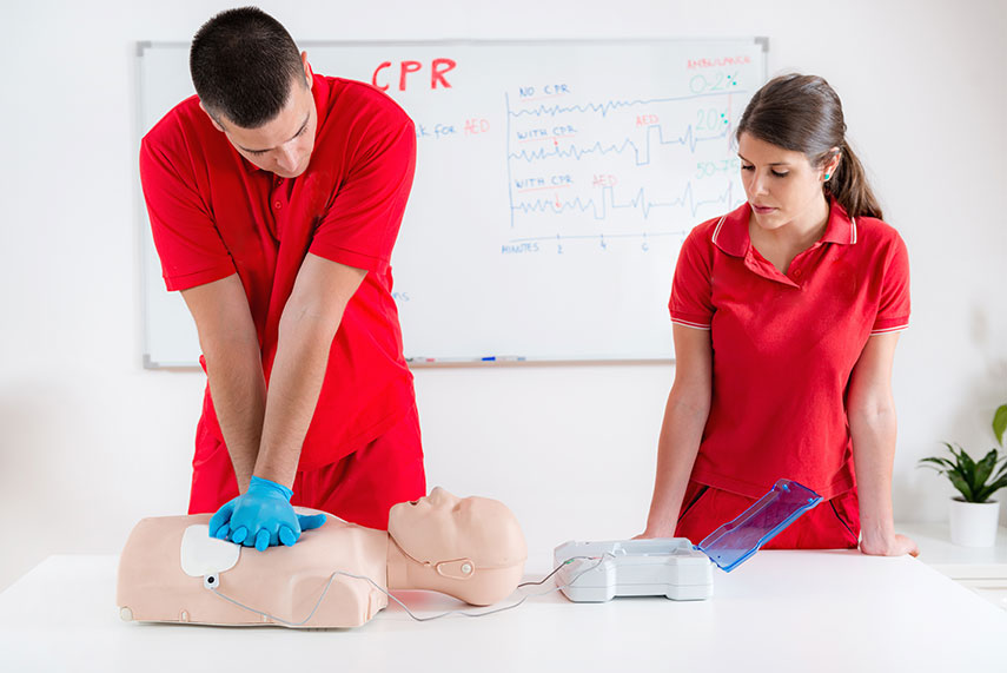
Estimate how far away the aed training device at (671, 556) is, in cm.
117.6
